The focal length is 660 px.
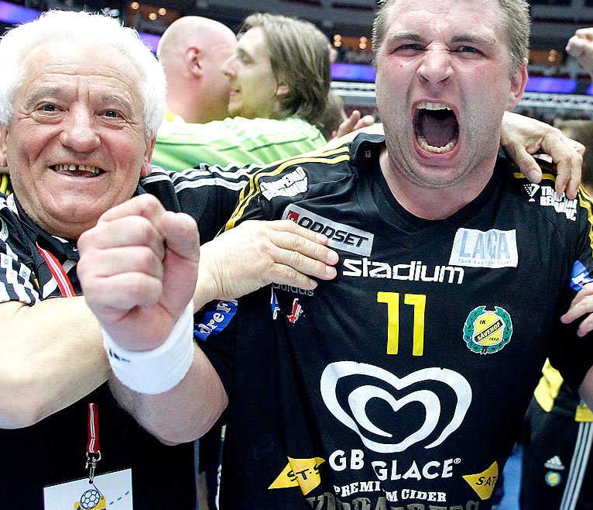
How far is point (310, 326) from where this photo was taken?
1.51 meters

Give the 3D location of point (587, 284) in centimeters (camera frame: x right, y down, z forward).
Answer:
(66, 7, 151)

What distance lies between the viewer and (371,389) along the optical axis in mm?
1495

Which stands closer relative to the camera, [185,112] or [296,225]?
[296,225]

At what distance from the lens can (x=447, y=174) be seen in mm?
1487

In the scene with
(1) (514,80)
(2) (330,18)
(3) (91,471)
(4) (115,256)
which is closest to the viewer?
(4) (115,256)

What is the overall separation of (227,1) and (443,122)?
31.4 meters

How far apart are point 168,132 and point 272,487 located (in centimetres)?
131

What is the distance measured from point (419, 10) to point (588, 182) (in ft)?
8.04

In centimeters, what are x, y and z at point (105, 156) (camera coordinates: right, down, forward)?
(-43, -22, 147)

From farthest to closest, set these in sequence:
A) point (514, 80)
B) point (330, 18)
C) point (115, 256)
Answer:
point (330, 18) > point (514, 80) > point (115, 256)

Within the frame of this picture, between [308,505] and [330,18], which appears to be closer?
[308,505]

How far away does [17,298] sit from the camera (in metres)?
1.24

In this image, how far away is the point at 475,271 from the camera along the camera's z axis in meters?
1.53

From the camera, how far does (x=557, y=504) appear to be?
2796 mm

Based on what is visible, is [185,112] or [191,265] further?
[185,112]

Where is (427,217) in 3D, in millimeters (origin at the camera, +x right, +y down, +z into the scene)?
(311, -89, 1567)

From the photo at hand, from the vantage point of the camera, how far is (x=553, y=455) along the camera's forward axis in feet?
9.32

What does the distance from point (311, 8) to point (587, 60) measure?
32226 millimetres

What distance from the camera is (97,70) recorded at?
4.81 ft

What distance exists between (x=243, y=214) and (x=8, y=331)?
23.8 inches

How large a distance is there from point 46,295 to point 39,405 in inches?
11.6

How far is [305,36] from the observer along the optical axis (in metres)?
2.82
